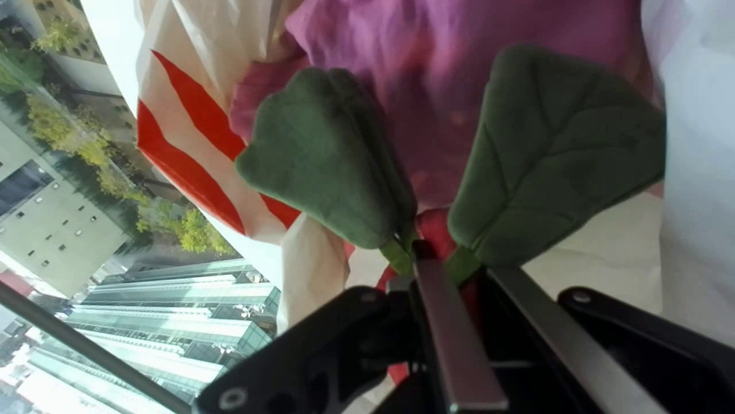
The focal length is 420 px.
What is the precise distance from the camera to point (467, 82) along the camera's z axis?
15.2 cm

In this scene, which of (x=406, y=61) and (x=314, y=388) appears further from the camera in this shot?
(x=406, y=61)

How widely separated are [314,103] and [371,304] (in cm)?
7.6

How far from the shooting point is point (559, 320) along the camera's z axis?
4.00 inches

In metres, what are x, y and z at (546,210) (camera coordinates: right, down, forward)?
(0.051, 0.000, 0.122)

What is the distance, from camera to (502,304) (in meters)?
0.121

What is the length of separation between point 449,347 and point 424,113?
10.2 centimetres

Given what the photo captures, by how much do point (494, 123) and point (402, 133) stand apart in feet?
0.173

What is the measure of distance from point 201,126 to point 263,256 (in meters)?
0.415

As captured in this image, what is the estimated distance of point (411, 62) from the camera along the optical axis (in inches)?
6.26

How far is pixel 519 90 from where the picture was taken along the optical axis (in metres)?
0.124

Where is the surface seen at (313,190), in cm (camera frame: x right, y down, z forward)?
(-2.0, -0.7, 15.0)

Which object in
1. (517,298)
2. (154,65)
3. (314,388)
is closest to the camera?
(314,388)

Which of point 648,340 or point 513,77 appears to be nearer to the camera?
point 648,340

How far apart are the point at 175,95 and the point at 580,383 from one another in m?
0.212

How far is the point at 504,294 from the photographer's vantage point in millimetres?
119

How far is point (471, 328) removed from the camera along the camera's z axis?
98mm

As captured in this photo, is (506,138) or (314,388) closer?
(314,388)

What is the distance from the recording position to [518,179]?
124mm

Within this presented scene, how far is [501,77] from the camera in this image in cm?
12.6

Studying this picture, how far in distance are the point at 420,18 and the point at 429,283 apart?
0.312 feet

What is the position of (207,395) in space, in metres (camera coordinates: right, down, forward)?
(-0.031, 0.035, 0.080)

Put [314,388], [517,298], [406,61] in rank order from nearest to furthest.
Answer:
[314,388], [517,298], [406,61]
